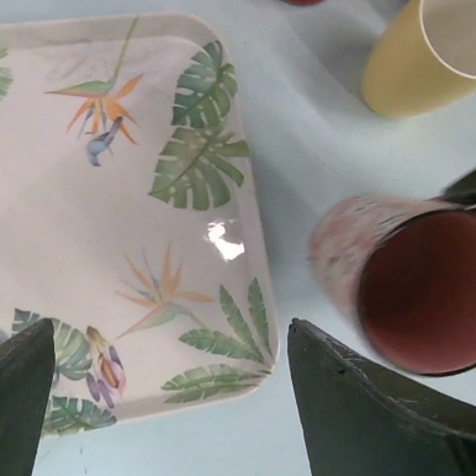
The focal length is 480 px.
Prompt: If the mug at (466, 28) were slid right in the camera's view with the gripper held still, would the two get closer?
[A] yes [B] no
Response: B

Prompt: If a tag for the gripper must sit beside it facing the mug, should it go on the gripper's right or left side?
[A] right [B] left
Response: A

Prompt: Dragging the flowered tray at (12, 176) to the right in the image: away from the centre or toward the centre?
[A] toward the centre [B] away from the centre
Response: A

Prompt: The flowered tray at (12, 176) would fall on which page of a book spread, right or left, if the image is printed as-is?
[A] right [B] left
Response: B

